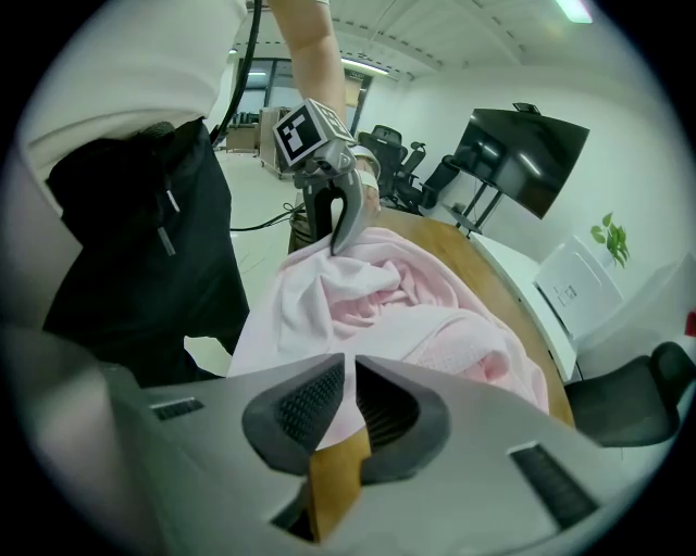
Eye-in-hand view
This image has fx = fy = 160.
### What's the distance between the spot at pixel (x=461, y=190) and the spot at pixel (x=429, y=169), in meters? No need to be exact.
0.80 m

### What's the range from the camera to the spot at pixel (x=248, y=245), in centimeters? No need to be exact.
126 cm

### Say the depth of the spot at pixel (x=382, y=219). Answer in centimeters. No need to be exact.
47 cm

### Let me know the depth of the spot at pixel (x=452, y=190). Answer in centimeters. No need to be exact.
185 cm

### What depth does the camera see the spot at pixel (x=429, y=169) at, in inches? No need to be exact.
87 in

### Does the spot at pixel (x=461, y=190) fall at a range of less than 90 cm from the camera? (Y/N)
N

